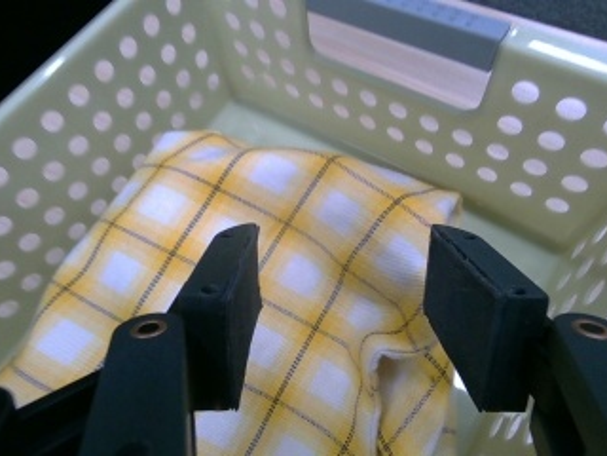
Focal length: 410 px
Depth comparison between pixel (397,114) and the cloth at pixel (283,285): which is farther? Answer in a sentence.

Depth comparison of pixel (397,114) and the cloth at pixel (283,285): the farther is pixel (397,114).

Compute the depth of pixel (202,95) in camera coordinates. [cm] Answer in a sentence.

Pixel (202,95) lies at roughly 22.6 centimeters from the camera.

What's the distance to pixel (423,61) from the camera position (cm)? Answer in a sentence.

The z-distance from the camera to pixel (423,61) is 23.5 centimeters.

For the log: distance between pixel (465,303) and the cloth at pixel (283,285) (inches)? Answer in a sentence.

The Euclidean distance from pixel (465,303) to the cloth at pixel (283,285) measures 3.2 inches.

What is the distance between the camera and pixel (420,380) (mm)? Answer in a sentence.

Along the camera's viewing axis, pixel (420,380) is 130 millimeters out.

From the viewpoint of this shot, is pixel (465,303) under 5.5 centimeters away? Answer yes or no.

no

